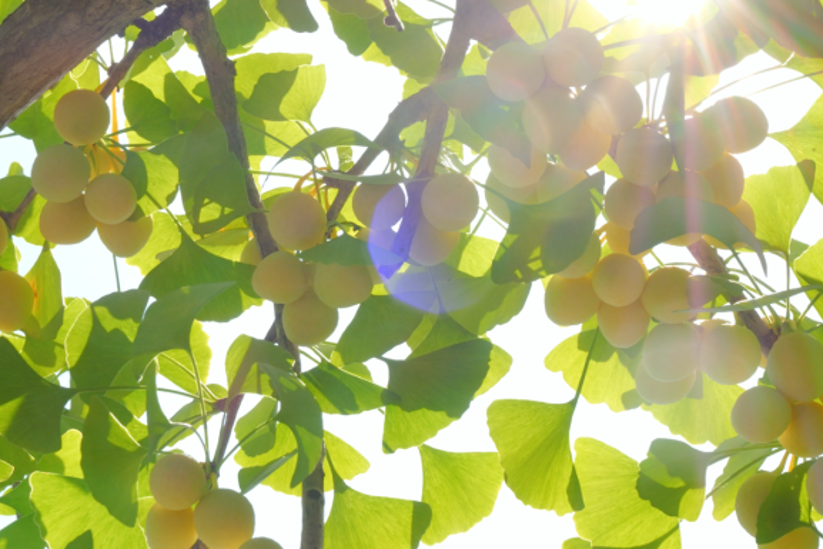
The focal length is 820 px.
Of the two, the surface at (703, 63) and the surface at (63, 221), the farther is the surface at (63, 221).
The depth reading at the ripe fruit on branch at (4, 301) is 0.347 m.
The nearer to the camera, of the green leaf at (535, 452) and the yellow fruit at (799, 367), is the yellow fruit.
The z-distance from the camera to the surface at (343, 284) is 0.285 m.
